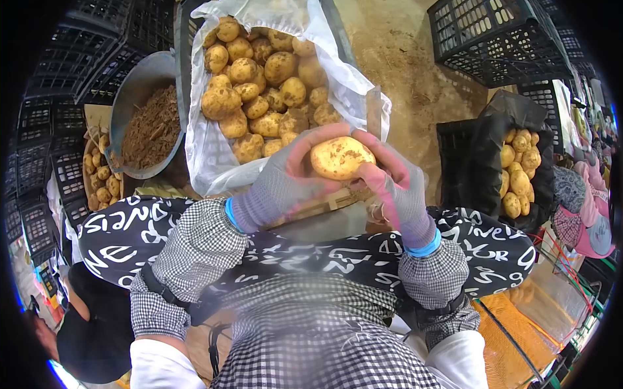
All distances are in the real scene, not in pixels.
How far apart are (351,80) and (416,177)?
19.5 centimetres

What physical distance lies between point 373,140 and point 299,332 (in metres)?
0.257

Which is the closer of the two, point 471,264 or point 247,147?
point 471,264

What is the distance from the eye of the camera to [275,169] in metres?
0.222

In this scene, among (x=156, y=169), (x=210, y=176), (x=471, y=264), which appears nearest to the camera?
(x=471, y=264)

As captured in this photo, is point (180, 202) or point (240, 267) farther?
point (180, 202)

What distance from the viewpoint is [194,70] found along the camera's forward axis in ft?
1.050

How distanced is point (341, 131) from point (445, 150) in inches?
23.27

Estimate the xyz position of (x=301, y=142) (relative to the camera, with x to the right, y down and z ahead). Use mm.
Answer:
(-11, -57, 216)

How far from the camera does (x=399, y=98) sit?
58.2 centimetres

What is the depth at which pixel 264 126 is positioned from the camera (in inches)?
20.30

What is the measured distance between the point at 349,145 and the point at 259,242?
25.2 cm

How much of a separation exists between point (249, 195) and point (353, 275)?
227mm

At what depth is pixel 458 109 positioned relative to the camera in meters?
0.604

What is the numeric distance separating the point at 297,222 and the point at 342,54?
371 millimetres

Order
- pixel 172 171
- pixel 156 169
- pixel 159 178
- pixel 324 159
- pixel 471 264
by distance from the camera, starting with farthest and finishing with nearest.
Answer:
pixel 172 171
pixel 159 178
pixel 156 169
pixel 471 264
pixel 324 159

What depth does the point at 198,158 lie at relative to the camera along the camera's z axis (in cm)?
34.0

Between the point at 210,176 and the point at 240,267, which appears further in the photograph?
the point at 210,176

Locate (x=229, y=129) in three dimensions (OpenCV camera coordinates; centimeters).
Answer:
(-19.7, -15.6, 44.4)

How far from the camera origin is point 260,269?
1.048ft

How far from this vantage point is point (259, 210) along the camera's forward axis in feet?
0.740

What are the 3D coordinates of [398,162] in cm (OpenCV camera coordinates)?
(10.0, -3.7, 21.7)

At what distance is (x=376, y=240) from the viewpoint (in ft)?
1.314
